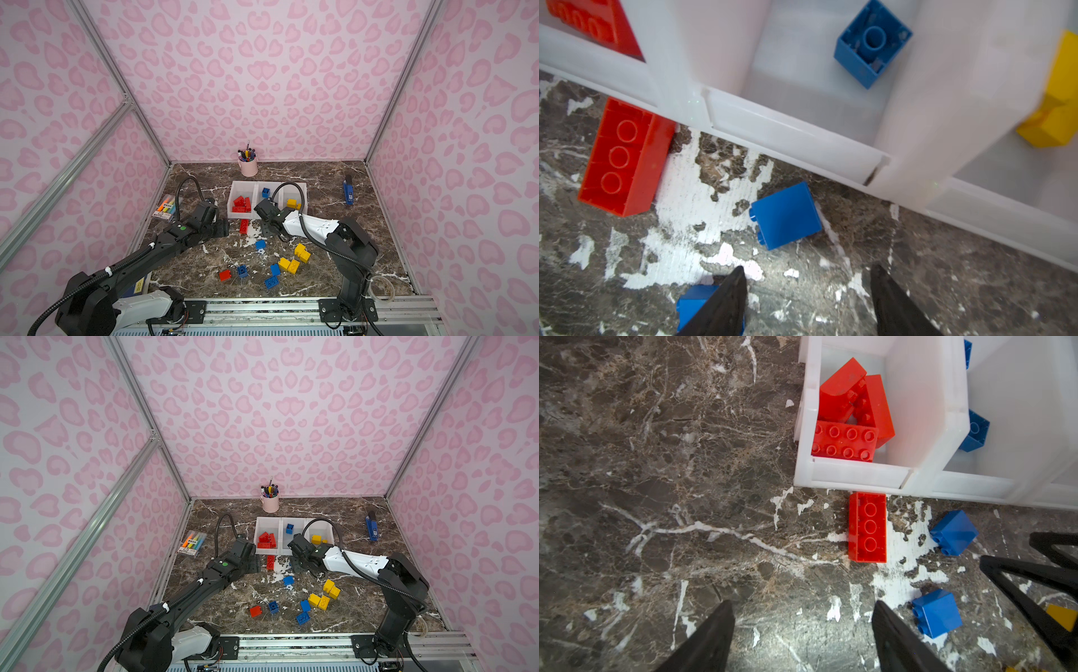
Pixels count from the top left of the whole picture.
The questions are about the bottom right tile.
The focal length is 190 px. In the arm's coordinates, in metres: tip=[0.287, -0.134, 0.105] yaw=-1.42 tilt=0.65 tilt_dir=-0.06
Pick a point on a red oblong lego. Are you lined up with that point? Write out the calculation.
Red oblong lego: pixel (868, 526)
Going straight down, the gripper lands at: (784, 574)
Gap right in the image ≈ 0.083 m
Gap up in the image ≈ 0.044 m
Image right, in the arm's axes = (cos(yaw), sin(yaw)) = (cos(-1.42), sin(-1.42)) = (0.150, -0.989)
Image up, in the arm's axes = (-sin(yaw), cos(yaw)) = (0.989, 0.150)
Move = gap right * image right + gap up * image up = 0.083 * (0.150, -0.989) + 0.044 * (0.989, 0.150) = (0.056, -0.075) m
Goal = tip + move = (0.287, -0.134) + (0.056, -0.075) = (0.343, -0.209) m
Length of the move = sqrt(0.056^2 + (-0.075)^2) = 0.094 m
Lined up (within 0.02 m)? 0.094 >= 0.02, so no
